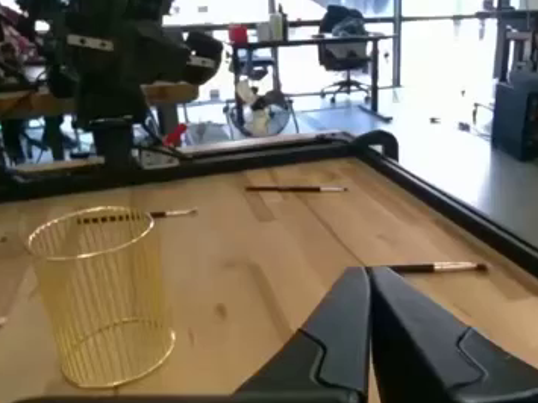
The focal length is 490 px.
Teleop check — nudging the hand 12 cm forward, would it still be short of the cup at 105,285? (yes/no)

yes

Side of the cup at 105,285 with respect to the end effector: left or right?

left

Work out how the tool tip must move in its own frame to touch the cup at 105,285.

15.2 cm to the left, 10.0 cm down and 17.7 cm forward

